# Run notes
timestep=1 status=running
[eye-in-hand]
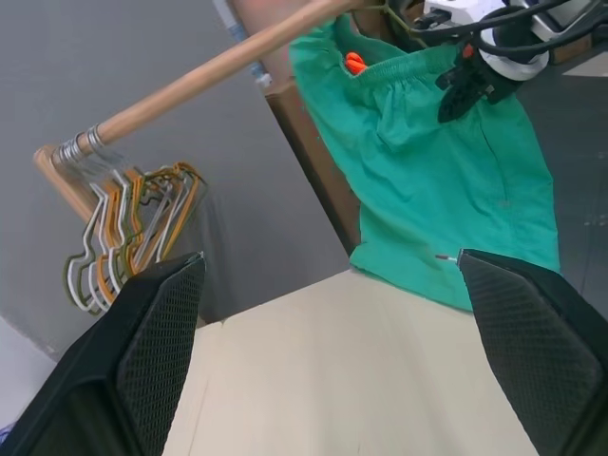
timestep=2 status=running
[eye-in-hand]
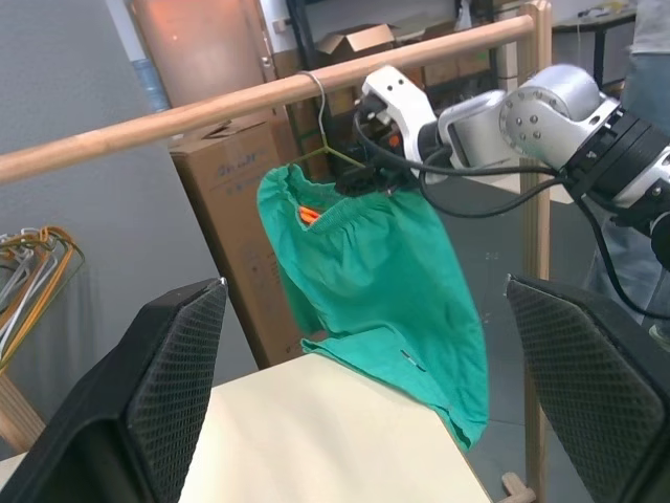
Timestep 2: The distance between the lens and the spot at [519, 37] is 44.8 cm.
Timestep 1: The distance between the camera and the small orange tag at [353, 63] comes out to 43.9 cm.
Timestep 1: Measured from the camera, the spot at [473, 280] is 9.7 cm away.
